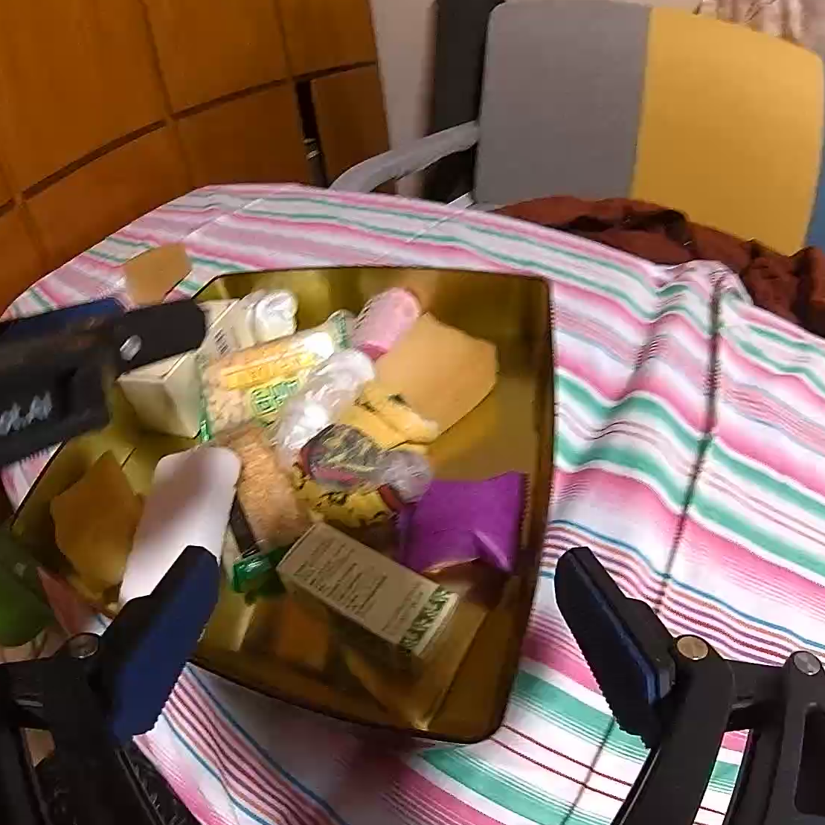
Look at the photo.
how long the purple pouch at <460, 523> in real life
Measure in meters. 0.057
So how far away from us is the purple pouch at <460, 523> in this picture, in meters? 0.197
